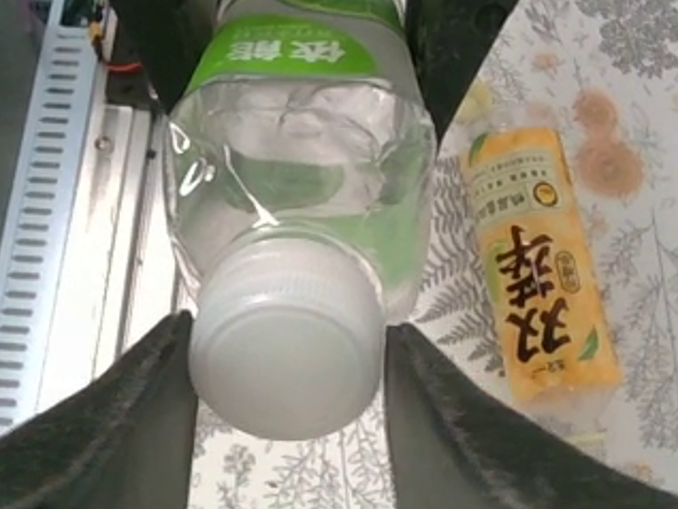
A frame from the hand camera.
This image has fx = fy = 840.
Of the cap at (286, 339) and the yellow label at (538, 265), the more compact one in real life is the cap.
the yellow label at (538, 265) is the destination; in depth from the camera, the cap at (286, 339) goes farther
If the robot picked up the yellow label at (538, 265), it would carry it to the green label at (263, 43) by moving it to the left in the frame.
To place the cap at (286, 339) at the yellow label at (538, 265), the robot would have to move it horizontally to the right in the image.
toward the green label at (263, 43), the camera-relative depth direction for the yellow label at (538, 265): closer
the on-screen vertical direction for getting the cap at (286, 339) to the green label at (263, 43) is up
